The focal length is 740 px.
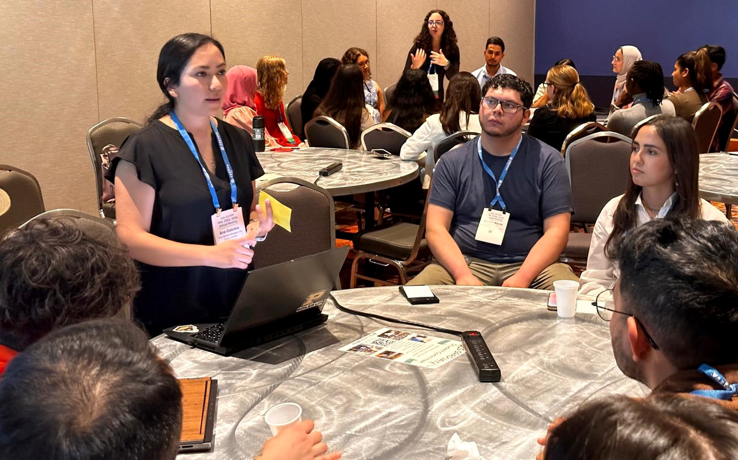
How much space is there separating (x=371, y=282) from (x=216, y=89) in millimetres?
2526

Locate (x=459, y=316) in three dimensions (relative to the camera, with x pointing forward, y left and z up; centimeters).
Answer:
(226, -28, -26)

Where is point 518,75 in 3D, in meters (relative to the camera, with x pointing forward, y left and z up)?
(12.78, -2.59, 2.68)

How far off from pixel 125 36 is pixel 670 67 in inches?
341

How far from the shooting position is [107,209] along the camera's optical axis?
473 cm

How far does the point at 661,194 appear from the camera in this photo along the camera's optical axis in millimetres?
2945

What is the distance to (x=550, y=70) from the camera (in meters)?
5.79

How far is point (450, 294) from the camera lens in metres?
2.48

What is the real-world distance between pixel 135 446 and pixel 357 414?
0.85 meters

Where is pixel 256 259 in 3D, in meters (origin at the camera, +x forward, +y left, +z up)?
(2.92, 0.45, -0.12)

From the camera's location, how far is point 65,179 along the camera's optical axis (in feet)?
20.2

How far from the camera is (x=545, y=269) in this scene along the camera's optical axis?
10.7ft

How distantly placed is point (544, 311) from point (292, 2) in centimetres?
667

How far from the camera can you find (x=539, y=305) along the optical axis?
92.4 inches

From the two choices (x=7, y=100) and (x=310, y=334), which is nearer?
(x=310, y=334)

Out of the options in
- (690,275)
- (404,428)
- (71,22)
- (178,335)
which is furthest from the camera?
(71,22)

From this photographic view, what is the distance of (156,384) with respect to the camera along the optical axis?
2.95ft

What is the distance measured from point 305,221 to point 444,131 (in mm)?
2109

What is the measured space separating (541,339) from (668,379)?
0.81m

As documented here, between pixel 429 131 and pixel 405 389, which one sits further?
pixel 429 131

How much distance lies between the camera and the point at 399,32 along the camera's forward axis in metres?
9.88

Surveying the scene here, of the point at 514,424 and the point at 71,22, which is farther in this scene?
the point at 71,22

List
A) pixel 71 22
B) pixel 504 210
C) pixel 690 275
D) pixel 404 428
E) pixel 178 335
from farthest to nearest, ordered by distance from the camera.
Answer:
pixel 71 22 → pixel 504 210 → pixel 178 335 → pixel 404 428 → pixel 690 275
